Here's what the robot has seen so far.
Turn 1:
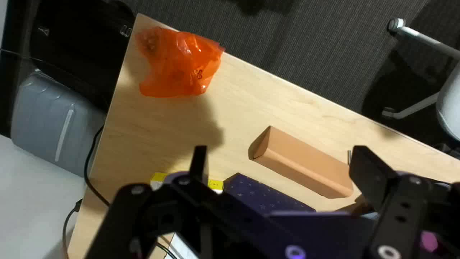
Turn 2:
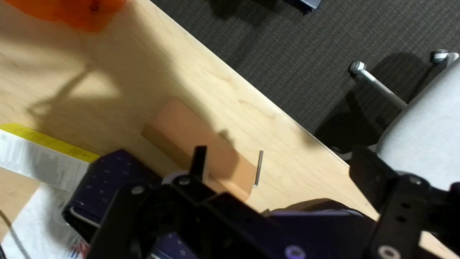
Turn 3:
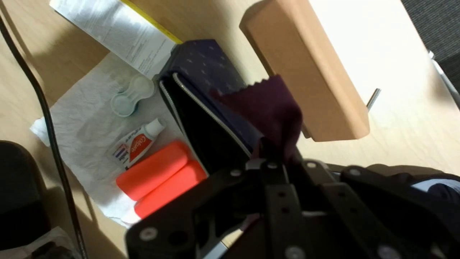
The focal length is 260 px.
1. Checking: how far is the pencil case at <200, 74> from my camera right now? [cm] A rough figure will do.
about 22 cm
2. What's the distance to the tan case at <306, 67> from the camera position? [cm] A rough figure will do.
about 26 cm
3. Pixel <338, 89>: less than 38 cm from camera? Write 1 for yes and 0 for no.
1
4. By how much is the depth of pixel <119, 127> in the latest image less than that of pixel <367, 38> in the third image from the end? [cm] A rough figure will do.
78 cm
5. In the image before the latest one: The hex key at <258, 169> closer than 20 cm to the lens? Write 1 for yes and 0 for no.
0
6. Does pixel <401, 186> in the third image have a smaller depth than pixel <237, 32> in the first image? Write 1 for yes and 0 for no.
1
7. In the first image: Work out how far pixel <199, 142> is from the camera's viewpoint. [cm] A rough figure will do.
about 48 cm
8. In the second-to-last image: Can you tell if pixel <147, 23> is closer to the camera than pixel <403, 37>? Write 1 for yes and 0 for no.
1
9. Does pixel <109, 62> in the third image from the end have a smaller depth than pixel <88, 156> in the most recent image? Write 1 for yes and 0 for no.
0
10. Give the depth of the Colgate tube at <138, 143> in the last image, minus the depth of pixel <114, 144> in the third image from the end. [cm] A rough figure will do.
-15 cm
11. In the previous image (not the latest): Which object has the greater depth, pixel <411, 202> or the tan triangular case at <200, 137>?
the tan triangular case at <200, 137>
